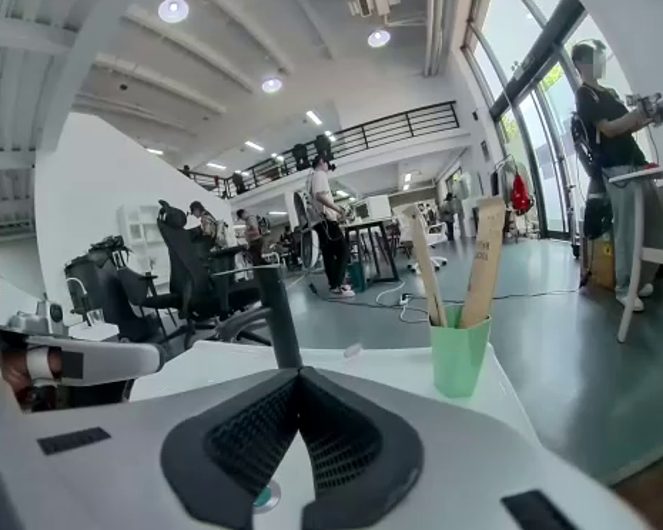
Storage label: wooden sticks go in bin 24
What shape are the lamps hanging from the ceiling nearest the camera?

They look round.

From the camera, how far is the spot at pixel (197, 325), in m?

1.63

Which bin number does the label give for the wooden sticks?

The label says bin 24.

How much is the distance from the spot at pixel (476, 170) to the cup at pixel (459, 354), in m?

6.28

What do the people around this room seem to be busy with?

Working with equipment at tables

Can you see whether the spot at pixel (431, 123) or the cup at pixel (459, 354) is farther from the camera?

spot at pixel (431, 123)

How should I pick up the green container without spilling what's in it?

Grip it gently around the sides and keep it upright.

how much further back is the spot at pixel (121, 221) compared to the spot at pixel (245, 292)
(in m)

1.04

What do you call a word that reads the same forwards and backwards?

A palindrome

